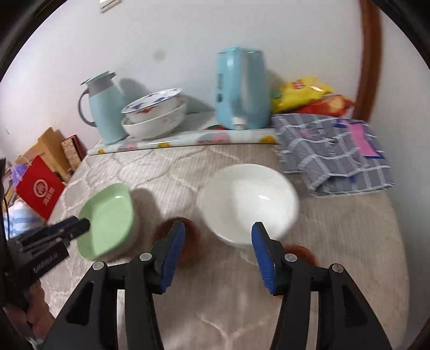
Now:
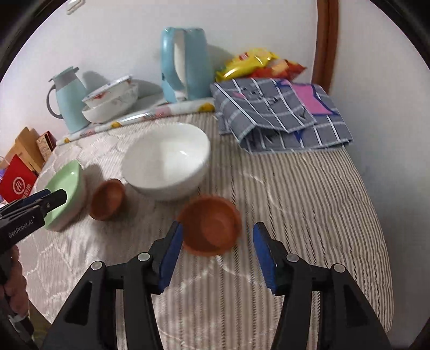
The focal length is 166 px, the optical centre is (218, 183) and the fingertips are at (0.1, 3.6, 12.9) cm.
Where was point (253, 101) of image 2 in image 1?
[317, 142]
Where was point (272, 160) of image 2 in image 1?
[331, 202]
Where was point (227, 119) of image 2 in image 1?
[297, 161]
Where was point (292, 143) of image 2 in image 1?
[346, 186]
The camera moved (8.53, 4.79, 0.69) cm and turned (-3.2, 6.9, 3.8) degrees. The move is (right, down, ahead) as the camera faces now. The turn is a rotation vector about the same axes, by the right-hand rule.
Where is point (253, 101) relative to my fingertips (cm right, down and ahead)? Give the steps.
Same point in image 1: (317, 142)
Lens distortion: too large to triangulate
Depth by eye ~ 28.9 cm
Right of the camera ~ 6.9 cm
Down from the camera ~ -15.8 cm
Offset = (right, down, depth) - fingertips = (6.9, -15.8, 28.9) - (0.1, 3.6, 12.9) = (6.8, -19.4, 16.0) cm
Between the fingers? no
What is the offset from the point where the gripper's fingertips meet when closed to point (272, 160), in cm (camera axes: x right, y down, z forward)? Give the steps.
Same point in image 1: (331, 202)
Lens distortion: too large to triangulate
Depth by eye ~ 25.9 cm
Right of the camera ~ 8.8 cm
Down from the camera ~ -3.8 cm
Offset = (right, down, depth) - fingertips = (8.8, -3.8, 25.9) - (0.1, 3.6, 12.9) = (8.7, -7.4, 13.0) cm
Between the fingers? no
